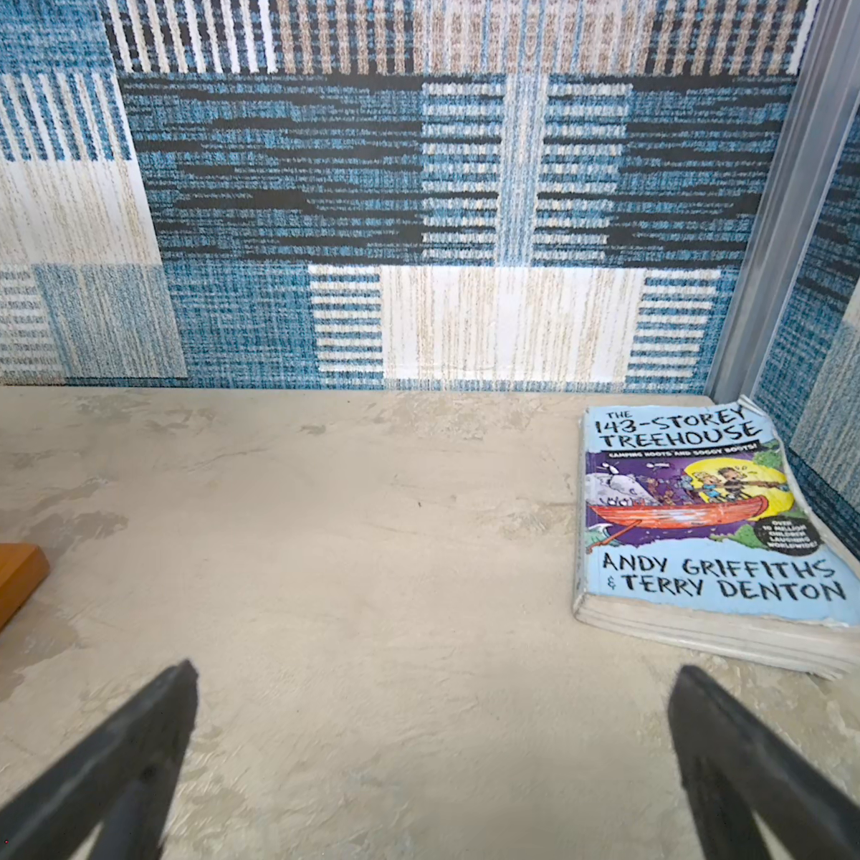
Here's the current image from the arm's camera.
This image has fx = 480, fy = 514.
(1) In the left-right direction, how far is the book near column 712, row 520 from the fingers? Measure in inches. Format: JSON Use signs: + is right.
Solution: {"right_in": 6.4}
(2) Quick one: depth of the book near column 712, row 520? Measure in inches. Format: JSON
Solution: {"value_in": 11.2}
